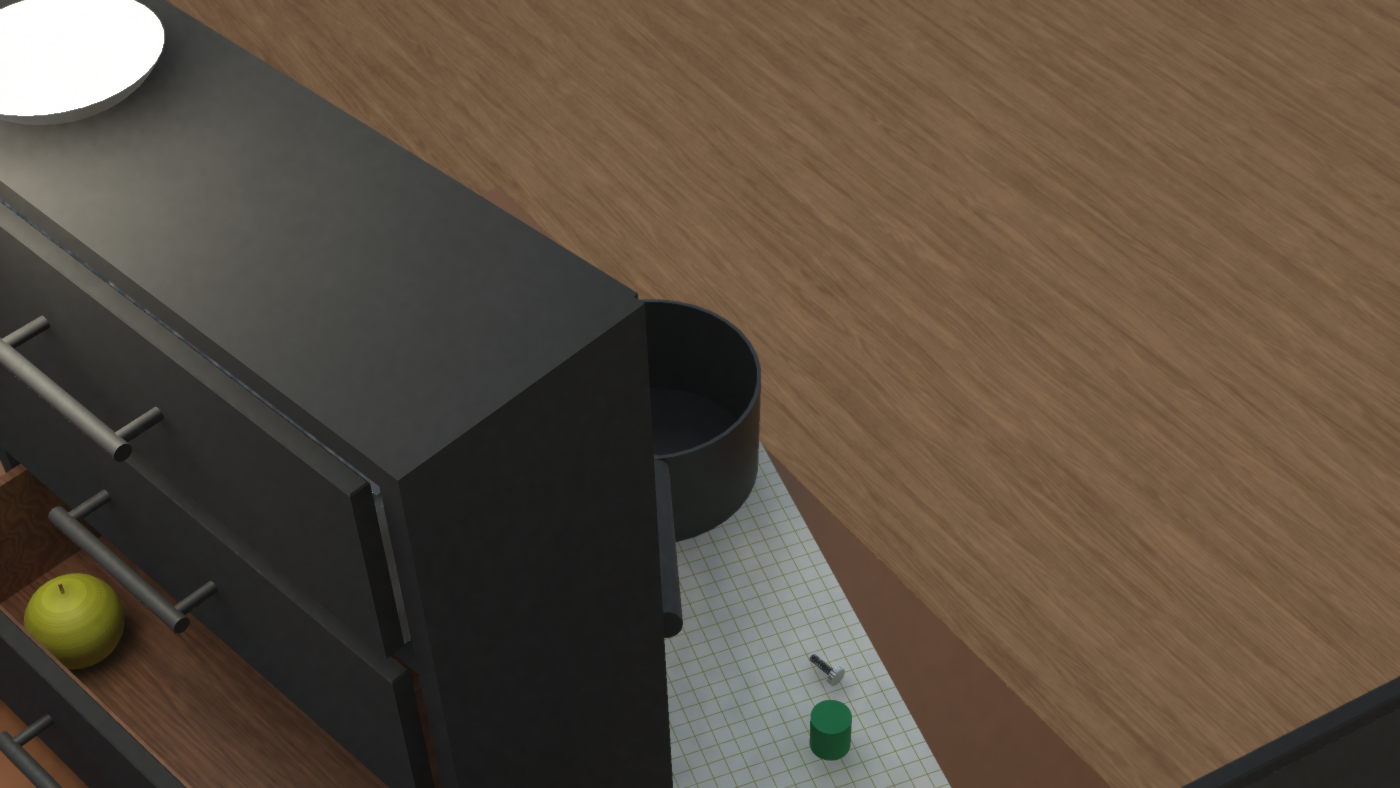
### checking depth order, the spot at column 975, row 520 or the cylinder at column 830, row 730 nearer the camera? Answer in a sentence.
The closer one is the cylinder at column 830, row 730.

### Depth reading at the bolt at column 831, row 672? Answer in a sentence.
The camera is 1.33 m from the bolt at column 831, row 672.

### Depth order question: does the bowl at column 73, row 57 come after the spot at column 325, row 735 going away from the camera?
No

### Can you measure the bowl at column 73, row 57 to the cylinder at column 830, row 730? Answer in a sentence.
It's about 0.63 m.

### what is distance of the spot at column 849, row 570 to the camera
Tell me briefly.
1.41 m.

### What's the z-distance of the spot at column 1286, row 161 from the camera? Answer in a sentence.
It's 2.93 m away.

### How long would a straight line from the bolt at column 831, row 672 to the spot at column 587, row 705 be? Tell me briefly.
About 0.27 m.

